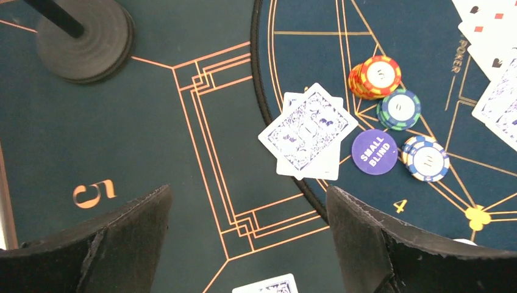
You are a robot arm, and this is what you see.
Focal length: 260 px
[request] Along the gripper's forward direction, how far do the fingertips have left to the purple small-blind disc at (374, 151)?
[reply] 0.096 meters.
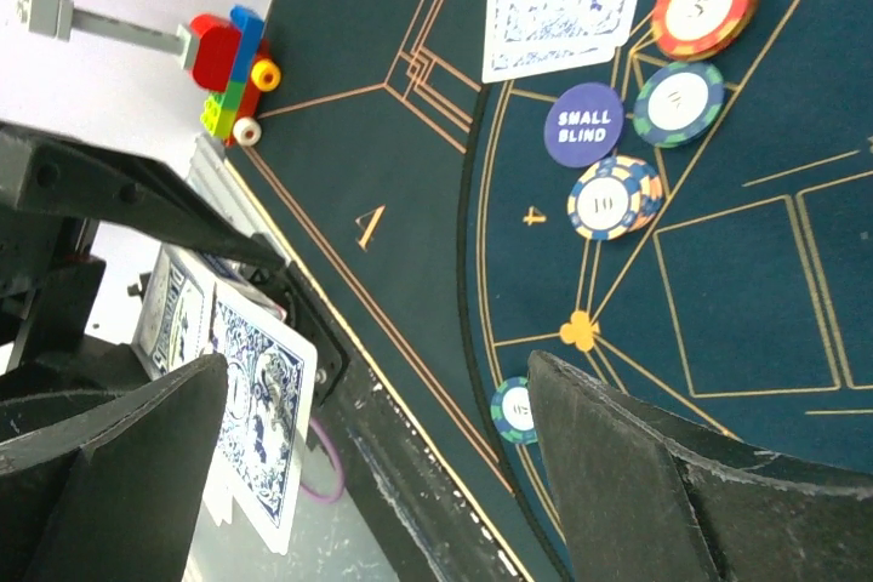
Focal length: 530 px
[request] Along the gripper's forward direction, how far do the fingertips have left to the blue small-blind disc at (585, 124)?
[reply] 0.196 meters.
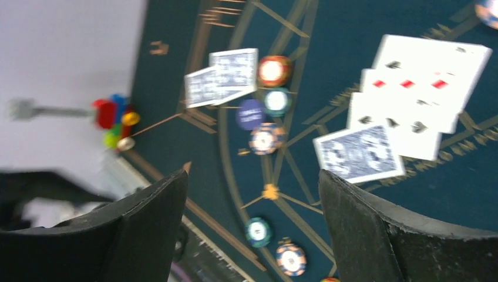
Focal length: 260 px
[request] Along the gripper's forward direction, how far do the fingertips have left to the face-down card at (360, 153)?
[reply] 0.114 meters.
